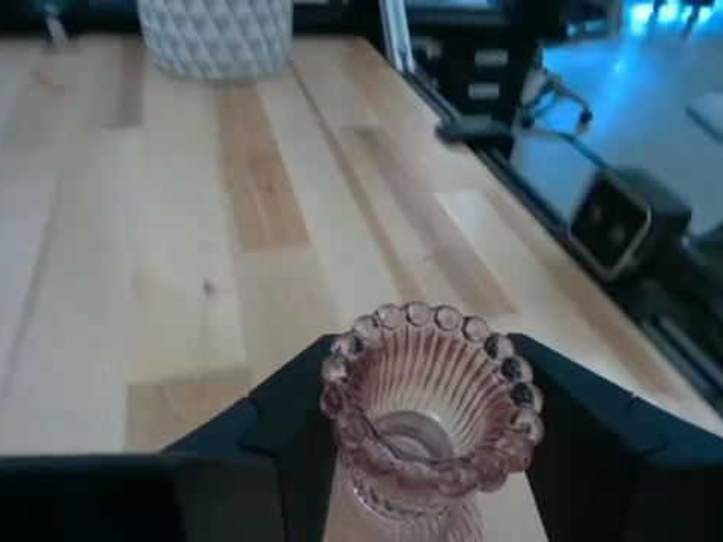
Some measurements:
farther from viewpoint pixel (618, 119) vs pixel (651, 503): pixel (618, 119)
pixel (640, 32) observed depth: 3964 mm
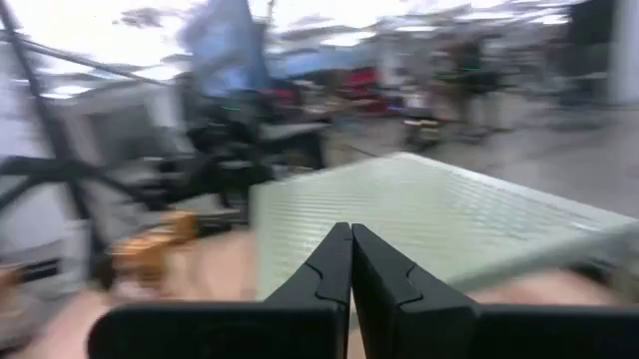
farther from viewpoint pixel (529, 14) vs pixel (151, 99): pixel (529, 14)
pixel (495, 136) observed depth: 4768 mm
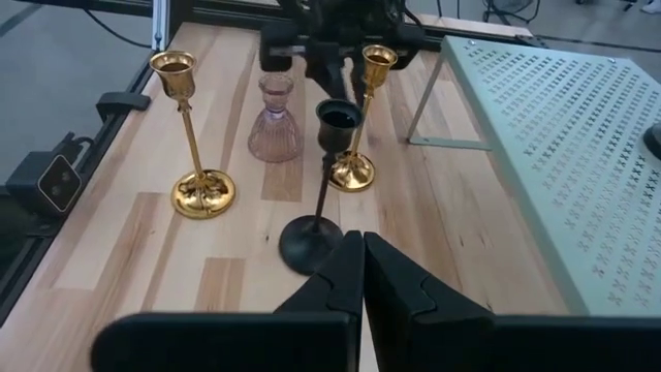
farther from viewpoint pixel (172, 252) vs pixel (82, 87): pixel (82, 87)
pixel (162, 26) observed depth: 547 mm
